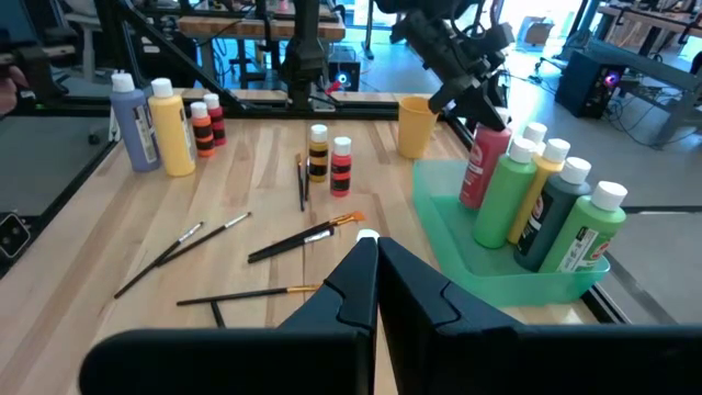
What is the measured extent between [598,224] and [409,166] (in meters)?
0.364

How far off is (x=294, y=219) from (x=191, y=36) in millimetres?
1439

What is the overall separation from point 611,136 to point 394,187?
301.3 cm

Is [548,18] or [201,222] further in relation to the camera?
[548,18]

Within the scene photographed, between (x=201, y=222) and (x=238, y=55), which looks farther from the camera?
(x=238, y=55)

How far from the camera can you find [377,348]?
0.372 m

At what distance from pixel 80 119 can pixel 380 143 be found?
2.307 feet

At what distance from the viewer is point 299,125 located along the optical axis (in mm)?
810

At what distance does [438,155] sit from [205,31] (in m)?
1.343

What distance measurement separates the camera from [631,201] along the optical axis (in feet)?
6.825

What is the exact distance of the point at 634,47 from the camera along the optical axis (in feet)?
10.330

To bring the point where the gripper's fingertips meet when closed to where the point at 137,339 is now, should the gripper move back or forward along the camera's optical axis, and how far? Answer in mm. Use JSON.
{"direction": "back", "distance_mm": 74}

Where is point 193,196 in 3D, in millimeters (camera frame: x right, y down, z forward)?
(-248, 4, 571)

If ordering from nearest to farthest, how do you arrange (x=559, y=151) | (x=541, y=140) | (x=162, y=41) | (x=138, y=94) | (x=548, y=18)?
(x=559, y=151), (x=541, y=140), (x=138, y=94), (x=162, y=41), (x=548, y=18)

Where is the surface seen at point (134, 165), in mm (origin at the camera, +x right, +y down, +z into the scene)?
(-370, -51, 612)

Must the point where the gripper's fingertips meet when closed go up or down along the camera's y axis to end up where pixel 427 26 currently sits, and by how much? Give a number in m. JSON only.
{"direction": "up", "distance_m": 0.243}

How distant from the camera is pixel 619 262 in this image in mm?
1694

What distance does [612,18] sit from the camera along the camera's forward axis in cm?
323.0

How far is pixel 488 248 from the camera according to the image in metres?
0.516

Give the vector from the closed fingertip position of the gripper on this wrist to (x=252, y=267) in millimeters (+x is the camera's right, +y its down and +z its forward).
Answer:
(-133, 76, 351)

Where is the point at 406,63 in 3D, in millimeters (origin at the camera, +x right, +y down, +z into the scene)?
(650, -1446, 3894)

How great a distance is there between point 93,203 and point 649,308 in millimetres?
1974

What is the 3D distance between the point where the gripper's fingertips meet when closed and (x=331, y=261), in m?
0.376

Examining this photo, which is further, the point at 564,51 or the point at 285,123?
the point at 564,51

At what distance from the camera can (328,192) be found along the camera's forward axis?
0.607 metres

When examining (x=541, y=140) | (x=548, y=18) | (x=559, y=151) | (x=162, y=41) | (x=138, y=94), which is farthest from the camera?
(x=548, y=18)

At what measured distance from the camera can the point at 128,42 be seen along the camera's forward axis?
69.9cm
